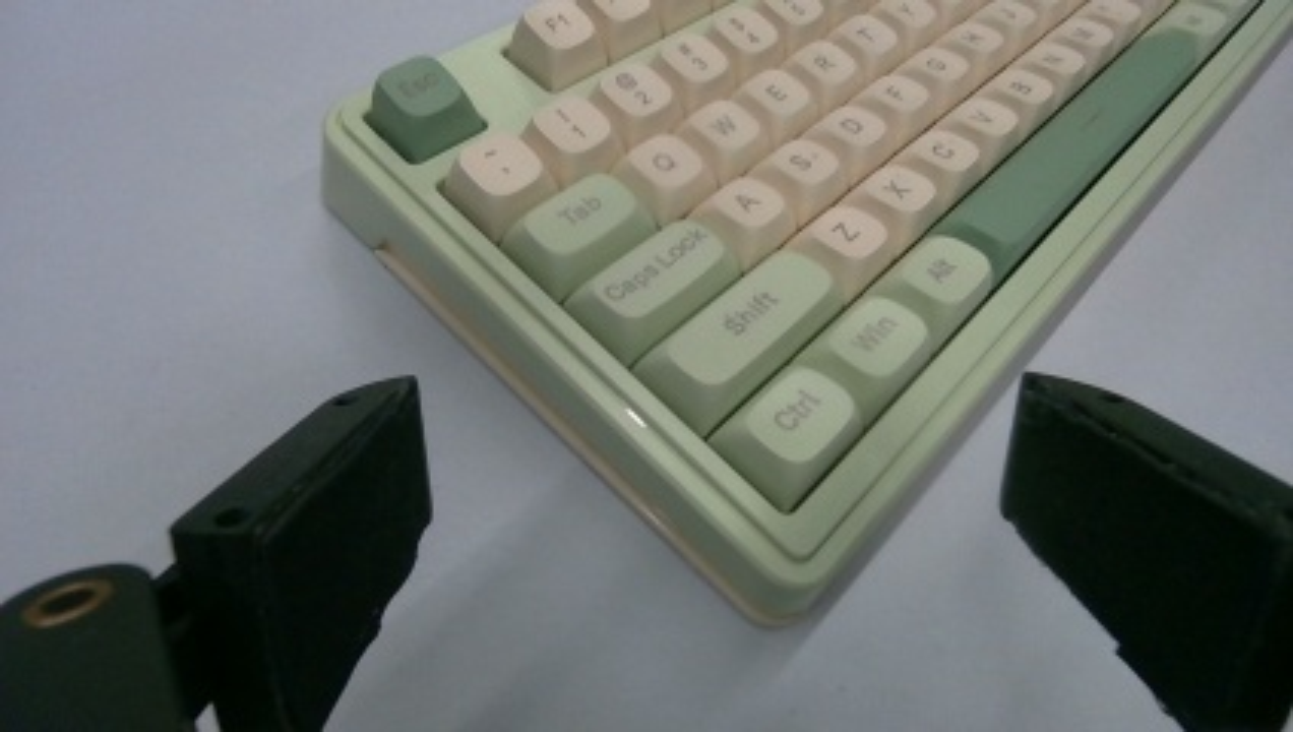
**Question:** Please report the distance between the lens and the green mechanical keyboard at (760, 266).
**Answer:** 130 mm

